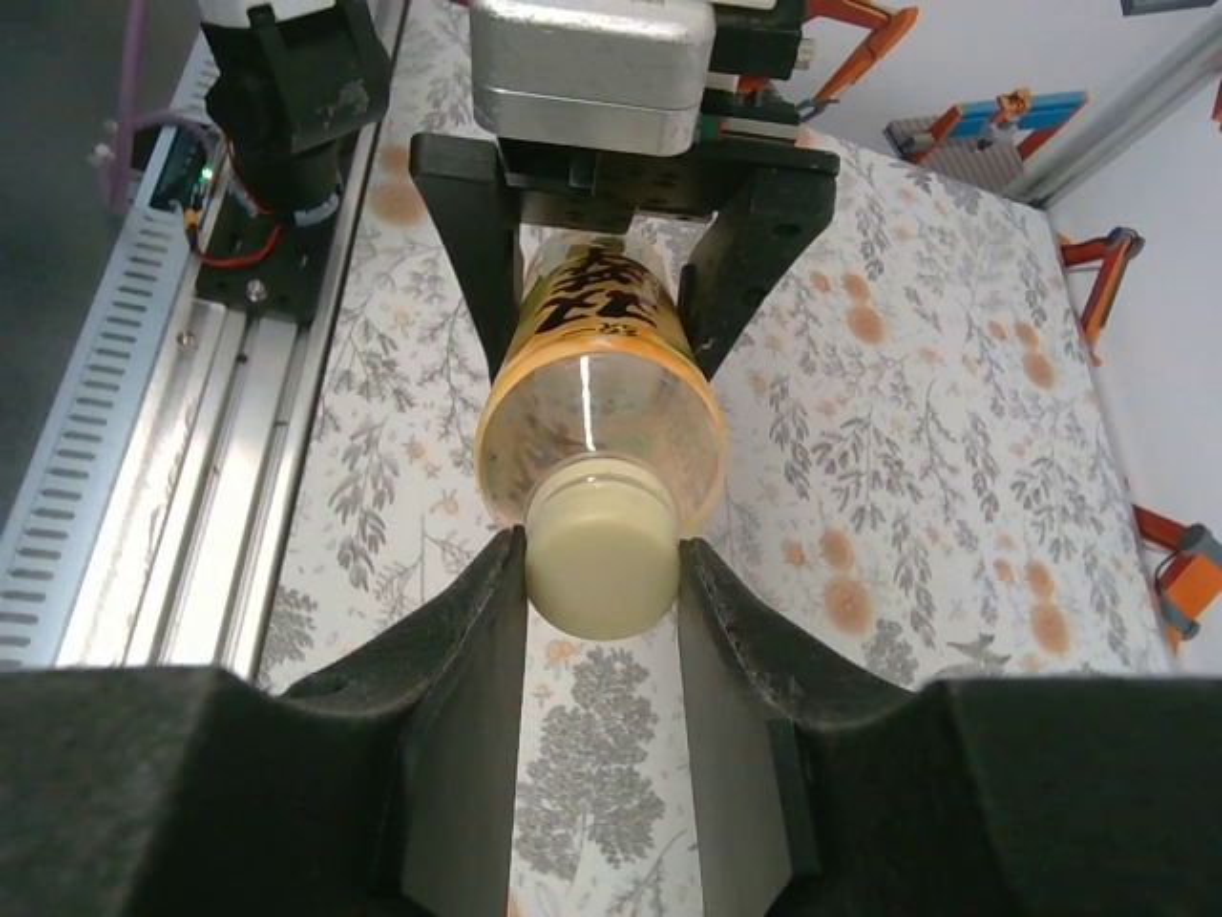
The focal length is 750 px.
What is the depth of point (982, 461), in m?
0.651
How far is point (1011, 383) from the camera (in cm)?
70.5
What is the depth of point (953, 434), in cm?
65.1
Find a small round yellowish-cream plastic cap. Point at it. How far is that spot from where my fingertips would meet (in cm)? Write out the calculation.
Where the fingertips would meet: pixel (605, 552), depth ≈ 14.9 cm
Small round yellowish-cream plastic cap: pixel (600, 516), depth ≈ 13.6 cm
Ahead = object depth - fingertip depth = 13.6 - 14.9 = -1.3 cm
Right of the fingertips ≈ -0.1 cm
Down from the fingertips ≈ -0.8 cm
Distance = √(ahead² + right² + down²) = √((-1.3)² + (-0.1)² + (-0.8)²) = 1.5 cm
